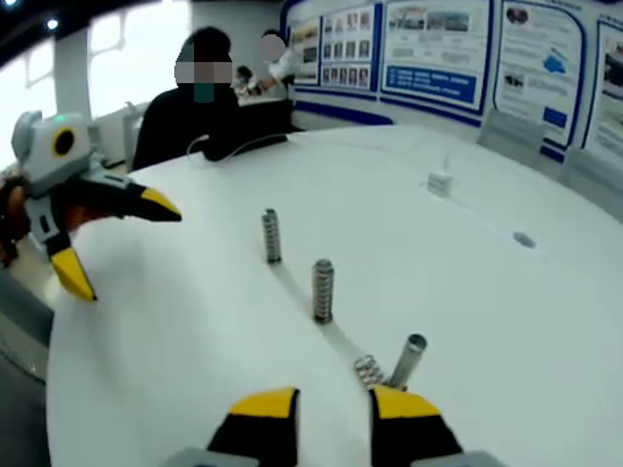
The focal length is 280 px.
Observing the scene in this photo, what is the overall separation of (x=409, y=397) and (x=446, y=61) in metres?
2.537

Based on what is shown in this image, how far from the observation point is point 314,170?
51.4cm

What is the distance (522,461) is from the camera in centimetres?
9.3

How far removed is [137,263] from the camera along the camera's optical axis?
0.285 metres

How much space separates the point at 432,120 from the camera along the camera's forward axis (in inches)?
86.18

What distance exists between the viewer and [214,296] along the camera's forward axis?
0.241 meters

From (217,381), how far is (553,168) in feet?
7.135

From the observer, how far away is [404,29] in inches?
78.97

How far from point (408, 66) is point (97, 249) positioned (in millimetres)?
2725

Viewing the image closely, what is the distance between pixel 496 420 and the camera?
0.411ft

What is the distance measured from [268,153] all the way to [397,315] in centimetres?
51.5

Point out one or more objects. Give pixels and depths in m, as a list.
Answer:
- person [202, 106]: 0.896 m
- bare pin [409, 360]: 0.132 m

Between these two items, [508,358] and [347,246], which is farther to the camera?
[347,246]

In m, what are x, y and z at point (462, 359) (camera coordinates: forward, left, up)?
(0.174, -0.115, -0.096)

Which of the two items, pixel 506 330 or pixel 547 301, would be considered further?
pixel 547 301

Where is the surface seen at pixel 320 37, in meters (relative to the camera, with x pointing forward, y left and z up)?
(3.072, -0.049, 2.666)

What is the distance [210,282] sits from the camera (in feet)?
0.842

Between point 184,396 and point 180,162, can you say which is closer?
point 184,396
